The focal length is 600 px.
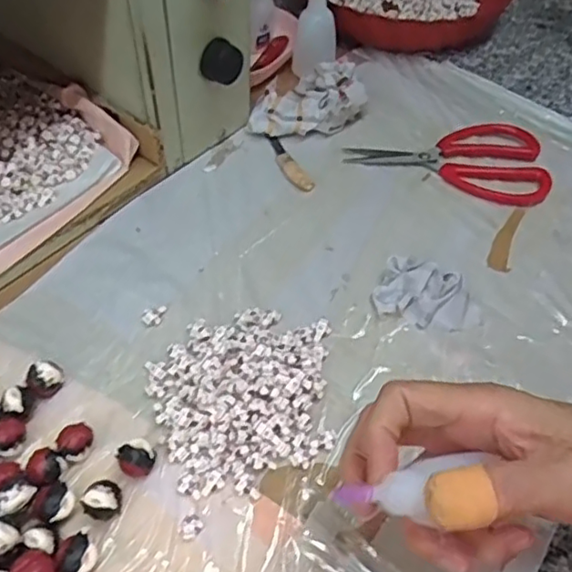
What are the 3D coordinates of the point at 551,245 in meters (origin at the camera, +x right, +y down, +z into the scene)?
(0.202, -0.031, 0.455)

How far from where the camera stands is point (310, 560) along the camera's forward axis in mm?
303

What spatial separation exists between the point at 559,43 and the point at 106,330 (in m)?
0.609

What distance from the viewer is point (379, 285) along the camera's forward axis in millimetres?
413

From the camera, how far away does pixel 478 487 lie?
0.224 m

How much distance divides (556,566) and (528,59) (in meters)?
0.528

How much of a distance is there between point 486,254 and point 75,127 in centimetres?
33.1

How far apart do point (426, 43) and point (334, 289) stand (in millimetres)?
362

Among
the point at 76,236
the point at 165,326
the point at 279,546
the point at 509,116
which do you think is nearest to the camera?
the point at 279,546

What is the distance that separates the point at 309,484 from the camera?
32.9 centimetres

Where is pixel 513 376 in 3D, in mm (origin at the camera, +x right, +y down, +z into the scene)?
(144, 58, 380)

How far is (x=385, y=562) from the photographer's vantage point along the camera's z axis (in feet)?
0.997

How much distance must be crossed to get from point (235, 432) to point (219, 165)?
0.254 metres

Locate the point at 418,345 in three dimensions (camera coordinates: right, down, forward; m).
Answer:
(0.086, 0.039, 0.388)

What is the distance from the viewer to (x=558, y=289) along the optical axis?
0.427m

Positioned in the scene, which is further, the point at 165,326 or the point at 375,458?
the point at 165,326

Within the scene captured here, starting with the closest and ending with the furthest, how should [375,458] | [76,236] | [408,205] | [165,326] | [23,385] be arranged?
1. [375,458]
2. [23,385]
3. [165,326]
4. [76,236]
5. [408,205]

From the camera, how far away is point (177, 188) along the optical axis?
485mm

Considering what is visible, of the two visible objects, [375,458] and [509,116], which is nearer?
[375,458]

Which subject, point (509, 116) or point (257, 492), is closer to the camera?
point (257, 492)

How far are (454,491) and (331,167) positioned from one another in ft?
1.083

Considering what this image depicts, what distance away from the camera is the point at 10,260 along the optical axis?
410 millimetres

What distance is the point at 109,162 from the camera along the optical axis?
0.457 m
